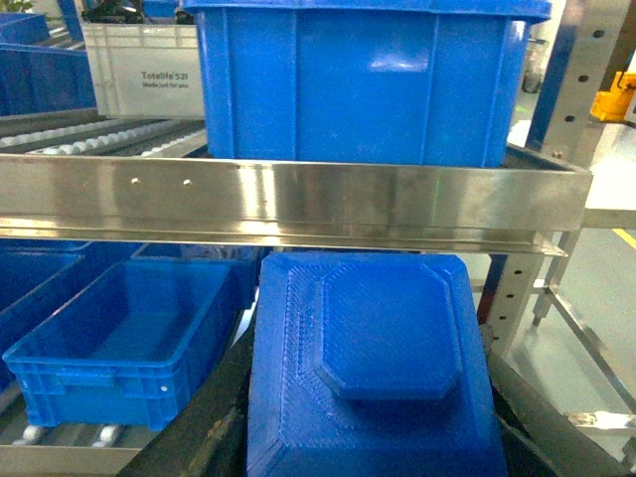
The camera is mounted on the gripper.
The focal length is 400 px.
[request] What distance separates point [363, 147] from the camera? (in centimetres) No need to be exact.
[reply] It's about 42 cm away.
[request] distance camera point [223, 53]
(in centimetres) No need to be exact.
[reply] The camera is 39 cm from point [223, 53].
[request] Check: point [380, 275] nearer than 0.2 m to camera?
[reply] Yes.
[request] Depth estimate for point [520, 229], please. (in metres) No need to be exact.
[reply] Depth: 0.40 m.
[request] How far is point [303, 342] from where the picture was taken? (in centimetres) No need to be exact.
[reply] I'd estimate 7 cm.
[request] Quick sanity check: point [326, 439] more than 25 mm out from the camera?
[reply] Yes.
